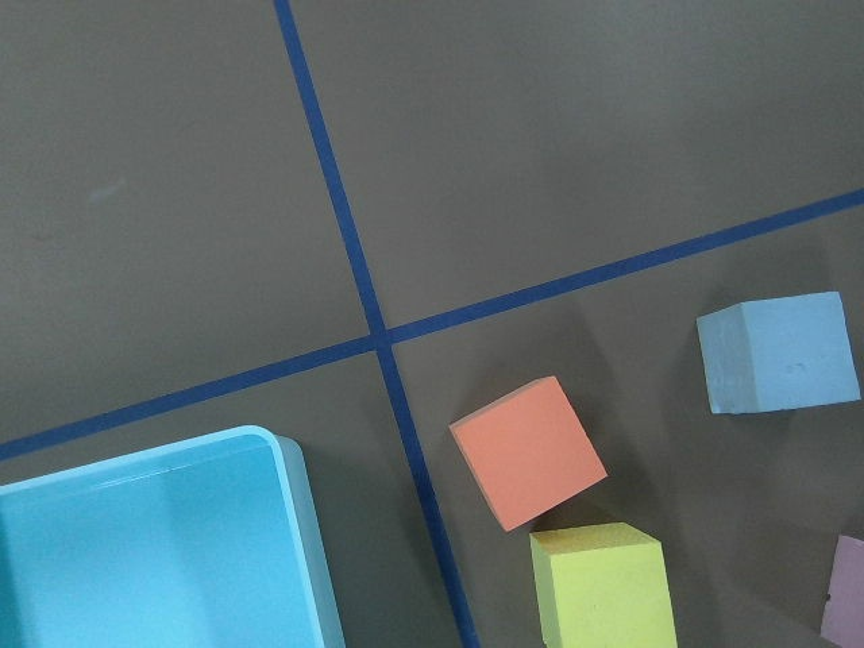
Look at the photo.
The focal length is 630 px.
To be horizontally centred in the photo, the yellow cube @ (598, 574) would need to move left.
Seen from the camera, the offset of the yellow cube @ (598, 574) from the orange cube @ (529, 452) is 1.3 in right, 2.4 in down and 0.4 in back.
